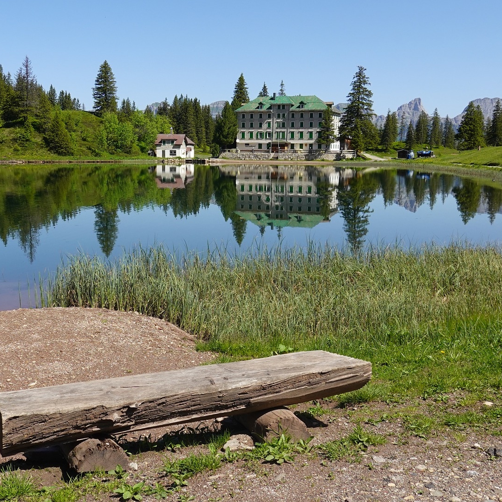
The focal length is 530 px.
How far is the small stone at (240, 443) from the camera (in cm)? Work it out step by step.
Opposite edges: (222, 448), (254, 444)
True size ≈ 35.7 cm
Size in the image = √((254 - 222)² + (448 - 444)²) = 32 px
Depth = focal length · true size / size in the image = 530 · 35.7 / 32 = 591.3 cm
